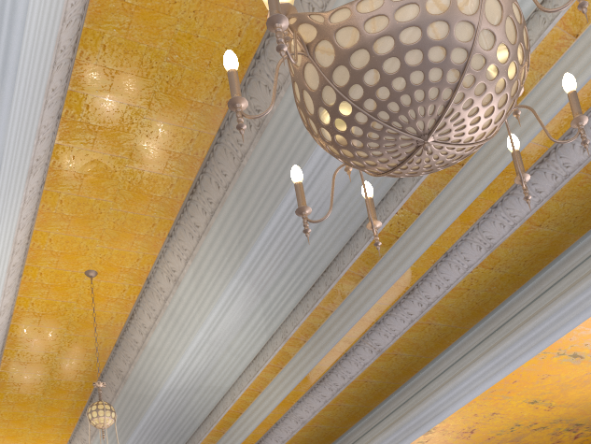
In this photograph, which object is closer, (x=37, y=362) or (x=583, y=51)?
(x=583, y=51)

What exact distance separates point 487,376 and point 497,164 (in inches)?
53.3

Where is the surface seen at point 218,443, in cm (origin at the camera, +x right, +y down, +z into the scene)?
(-74, 199, 736)

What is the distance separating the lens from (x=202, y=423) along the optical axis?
739cm

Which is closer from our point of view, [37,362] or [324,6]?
[324,6]

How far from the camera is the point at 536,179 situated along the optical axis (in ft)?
14.2

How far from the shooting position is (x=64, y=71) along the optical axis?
4.84 m

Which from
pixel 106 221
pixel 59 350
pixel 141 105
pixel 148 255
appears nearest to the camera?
pixel 141 105

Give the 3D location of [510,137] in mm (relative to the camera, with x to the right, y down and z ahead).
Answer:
(692, -262, 2746)

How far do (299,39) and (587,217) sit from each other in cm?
271

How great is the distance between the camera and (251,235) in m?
5.53

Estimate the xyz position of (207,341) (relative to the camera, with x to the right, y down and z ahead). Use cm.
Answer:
(-71, 93, 654)

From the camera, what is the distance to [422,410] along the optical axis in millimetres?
5424

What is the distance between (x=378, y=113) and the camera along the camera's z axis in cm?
238

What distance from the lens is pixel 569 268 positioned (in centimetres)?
472

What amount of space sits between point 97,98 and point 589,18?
8.89ft

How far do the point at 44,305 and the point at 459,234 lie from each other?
3617 millimetres

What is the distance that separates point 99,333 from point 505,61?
550 centimetres

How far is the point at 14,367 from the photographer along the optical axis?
751 centimetres

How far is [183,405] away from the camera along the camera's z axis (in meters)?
7.40

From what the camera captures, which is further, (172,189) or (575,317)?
(172,189)

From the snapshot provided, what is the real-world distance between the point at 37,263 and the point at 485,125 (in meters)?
4.54

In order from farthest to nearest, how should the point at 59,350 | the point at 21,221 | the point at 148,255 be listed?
the point at 59,350, the point at 148,255, the point at 21,221
